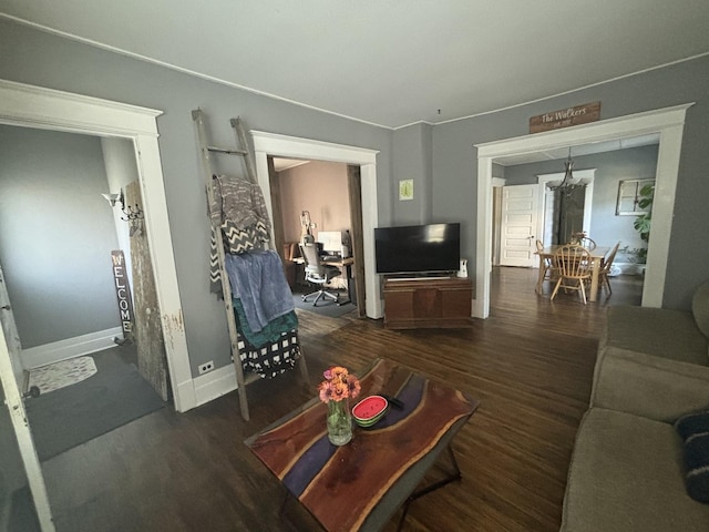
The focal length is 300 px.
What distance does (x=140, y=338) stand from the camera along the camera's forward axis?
283 cm

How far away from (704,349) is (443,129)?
3019 millimetres

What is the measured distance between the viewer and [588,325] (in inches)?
138

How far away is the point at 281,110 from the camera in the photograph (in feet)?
8.64

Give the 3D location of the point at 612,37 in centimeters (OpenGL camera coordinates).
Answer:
(164, 146, -192)

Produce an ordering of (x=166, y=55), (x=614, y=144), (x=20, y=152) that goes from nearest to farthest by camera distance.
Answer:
(x=166, y=55) → (x=20, y=152) → (x=614, y=144)

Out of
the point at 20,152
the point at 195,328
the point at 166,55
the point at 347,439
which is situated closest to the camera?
the point at 347,439

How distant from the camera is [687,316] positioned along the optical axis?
229 cm

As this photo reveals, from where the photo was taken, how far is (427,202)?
12.4 ft

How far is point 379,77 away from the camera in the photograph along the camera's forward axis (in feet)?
7.55

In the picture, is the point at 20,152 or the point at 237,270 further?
the point at 20,152

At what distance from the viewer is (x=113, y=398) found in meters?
2.41

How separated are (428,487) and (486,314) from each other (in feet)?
8.99

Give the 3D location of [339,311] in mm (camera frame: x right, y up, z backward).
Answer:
(-218, -670, -4379)

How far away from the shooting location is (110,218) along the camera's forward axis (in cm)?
347

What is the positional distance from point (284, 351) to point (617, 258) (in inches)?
276

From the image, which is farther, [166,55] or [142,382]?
[142,382]

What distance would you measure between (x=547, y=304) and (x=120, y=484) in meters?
4.93

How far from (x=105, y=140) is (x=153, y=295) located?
2175mm

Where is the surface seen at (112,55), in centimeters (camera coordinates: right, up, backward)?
(-145, 126, -180)

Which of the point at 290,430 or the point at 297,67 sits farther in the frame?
the point at 297,67

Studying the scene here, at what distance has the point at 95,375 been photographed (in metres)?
2.80

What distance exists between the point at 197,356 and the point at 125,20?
210cm
